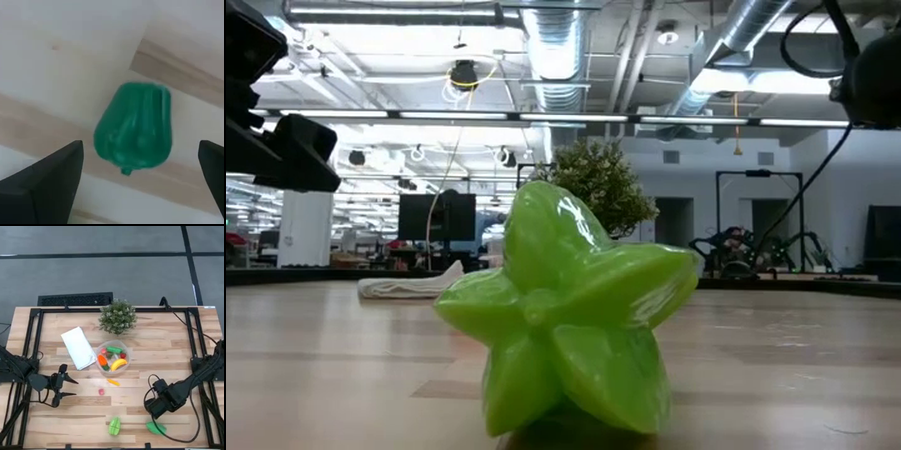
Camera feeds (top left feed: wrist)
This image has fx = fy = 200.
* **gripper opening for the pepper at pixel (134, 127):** 4.4 cm
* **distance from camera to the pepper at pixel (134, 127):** 11.1 cm
